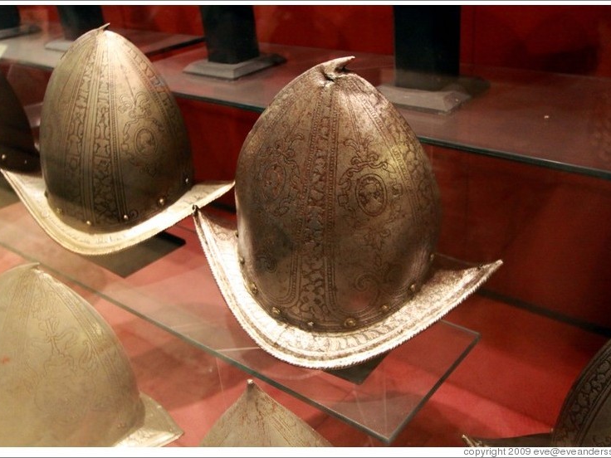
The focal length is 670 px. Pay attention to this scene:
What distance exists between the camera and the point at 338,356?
819 mm

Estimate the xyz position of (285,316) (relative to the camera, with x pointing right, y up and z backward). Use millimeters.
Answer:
(-26, -114, -873)

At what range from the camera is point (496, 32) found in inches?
44.9

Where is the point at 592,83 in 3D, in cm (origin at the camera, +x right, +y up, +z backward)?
(45, 23, -105)

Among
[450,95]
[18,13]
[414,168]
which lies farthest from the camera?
[18,13]

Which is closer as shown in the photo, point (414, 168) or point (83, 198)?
point (414, 168)

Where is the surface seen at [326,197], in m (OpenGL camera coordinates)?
(0.02, 0.04, -0.77)

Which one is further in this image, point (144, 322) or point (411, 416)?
point (144, 322)

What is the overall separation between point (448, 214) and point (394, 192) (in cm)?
63

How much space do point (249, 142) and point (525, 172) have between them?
24.3 inches

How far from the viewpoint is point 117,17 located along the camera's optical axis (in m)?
1.74

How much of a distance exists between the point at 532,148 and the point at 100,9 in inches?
45.7

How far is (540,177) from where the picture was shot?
4.01ft

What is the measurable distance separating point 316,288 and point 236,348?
29cm

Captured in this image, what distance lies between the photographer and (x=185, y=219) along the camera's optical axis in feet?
4.24

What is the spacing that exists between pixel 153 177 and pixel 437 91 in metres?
0.48

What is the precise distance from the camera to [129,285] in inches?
50.3

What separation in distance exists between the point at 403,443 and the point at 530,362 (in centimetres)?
31

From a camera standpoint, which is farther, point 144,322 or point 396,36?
point 144,322

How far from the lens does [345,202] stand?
764 millimetres

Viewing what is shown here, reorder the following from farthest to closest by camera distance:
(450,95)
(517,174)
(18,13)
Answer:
(18,13) > (517,174) > (450,95)

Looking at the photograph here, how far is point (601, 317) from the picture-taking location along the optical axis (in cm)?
123

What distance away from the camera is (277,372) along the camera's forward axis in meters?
1.01
